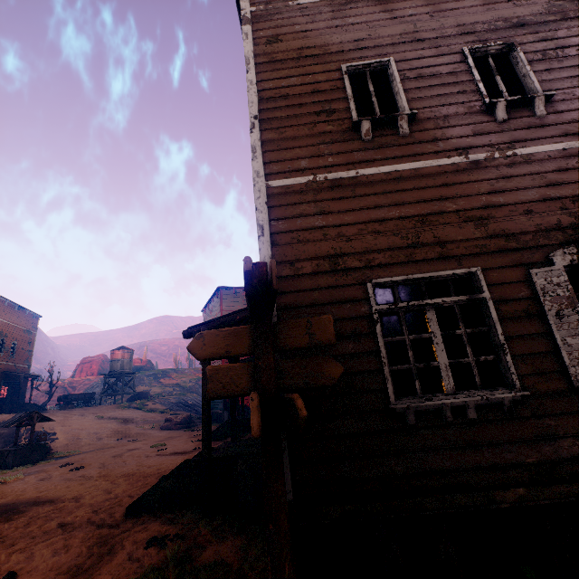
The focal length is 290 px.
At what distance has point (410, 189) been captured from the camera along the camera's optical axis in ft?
13.3

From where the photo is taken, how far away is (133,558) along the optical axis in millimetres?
4340

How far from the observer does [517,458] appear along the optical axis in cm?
299

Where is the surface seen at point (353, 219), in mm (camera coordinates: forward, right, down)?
(3973, 875, -962)

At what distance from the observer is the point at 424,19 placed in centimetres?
511

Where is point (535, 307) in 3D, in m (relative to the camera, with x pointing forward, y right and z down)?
(3.45, 2.92, 0.21)

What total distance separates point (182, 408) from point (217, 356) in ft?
124

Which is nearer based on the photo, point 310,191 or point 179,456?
point 310,191

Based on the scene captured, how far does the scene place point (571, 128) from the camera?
4184mm

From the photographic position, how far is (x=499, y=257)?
3.67 metres

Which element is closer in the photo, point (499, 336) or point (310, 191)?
point (499, 336)

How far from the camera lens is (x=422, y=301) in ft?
11.5

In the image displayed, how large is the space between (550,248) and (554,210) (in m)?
0.58

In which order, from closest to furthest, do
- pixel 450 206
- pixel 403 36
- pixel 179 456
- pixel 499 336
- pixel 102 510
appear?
pixel 499 336
pixel 450 206
pixel 403 36
pixel 102 510
pixel 179 456

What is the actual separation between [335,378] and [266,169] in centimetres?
322

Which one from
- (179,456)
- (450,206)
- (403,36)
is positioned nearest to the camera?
(450,206)

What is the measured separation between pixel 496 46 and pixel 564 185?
8.99ft

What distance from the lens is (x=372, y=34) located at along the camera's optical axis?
5055mm

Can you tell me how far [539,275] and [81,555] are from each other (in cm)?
784

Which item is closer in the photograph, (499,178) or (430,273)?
(430,273)

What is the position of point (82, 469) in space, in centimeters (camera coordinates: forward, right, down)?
(1091, -779, 680)

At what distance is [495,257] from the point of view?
3.67 meters

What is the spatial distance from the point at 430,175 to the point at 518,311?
6.96 ft
